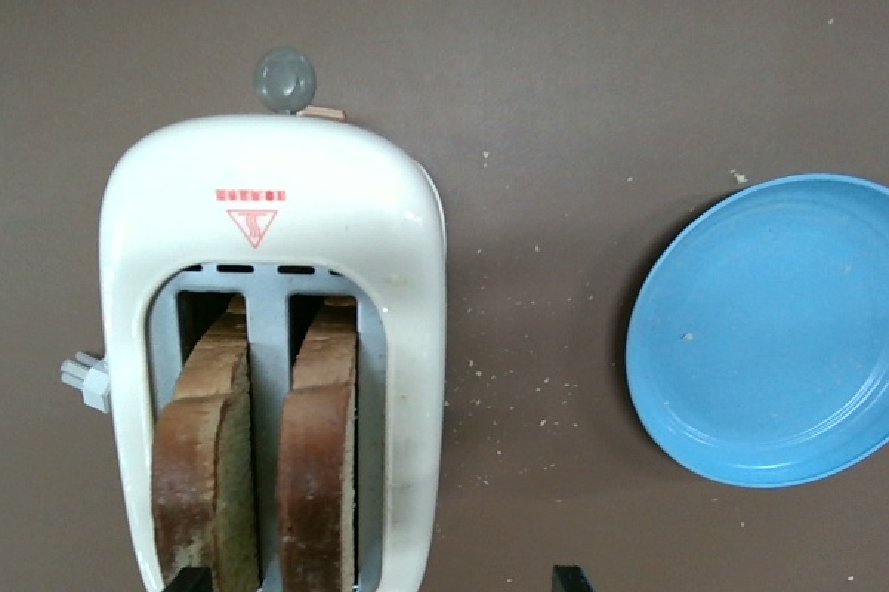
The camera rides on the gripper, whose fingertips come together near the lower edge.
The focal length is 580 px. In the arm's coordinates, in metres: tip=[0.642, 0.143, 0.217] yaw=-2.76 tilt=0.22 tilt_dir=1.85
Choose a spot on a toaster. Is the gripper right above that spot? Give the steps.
Toaster: pixel (275, 207)
Going straight down, the gripper lands at: (397, 474)
Offset right in the picture: about -0.038 m
Offset up in the picture: about 0.101 m
Picture right, in the arm's axes = (cos(yaw), sin(yaw)) = (cos(-2.76), sin(-2.76)) = (-0.928, -0.372)
Picture up, in the arm's axes = (-sin(yaw), cos(yaw)) = (0.372, -0.928)
Move = offset right * picture right + offset up * picture up = -0.038 * (-0.928, -0.372) + 0.101 * (0.372, -0.928) = (0.073, -0.080) m
New position = tip + move = (0.642, 0.143) + (0.073, -0.080) = (0.715, 0.063) m
Length of the move = sqrt(0.073^2 + (-0.080)^2) = 0.108 m
Lined up (within 0.02 m)? 0.108 >= 0.02, so no
